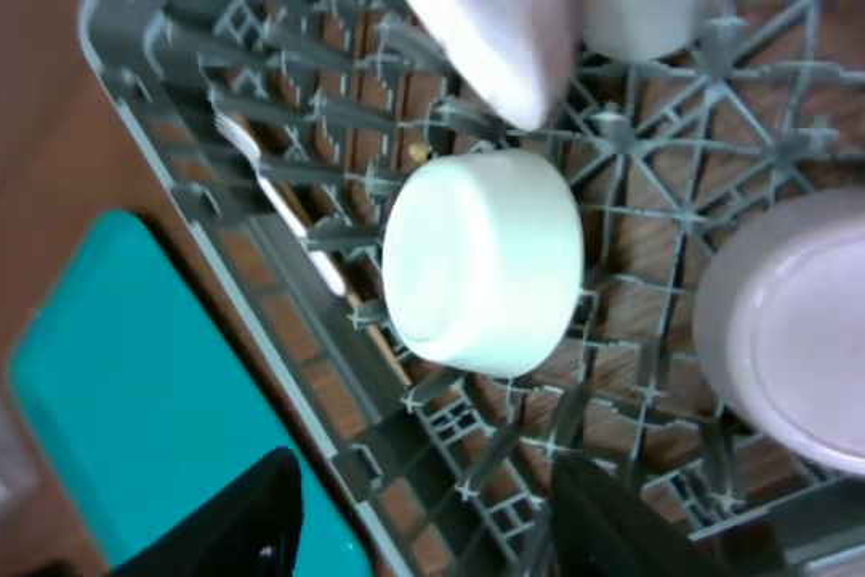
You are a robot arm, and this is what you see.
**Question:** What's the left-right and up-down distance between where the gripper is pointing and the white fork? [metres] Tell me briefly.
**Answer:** I'd say 0.138 meters to the left and 0.021 meters up.

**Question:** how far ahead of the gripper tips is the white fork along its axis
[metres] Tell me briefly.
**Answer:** Approximately 0.304 meters.

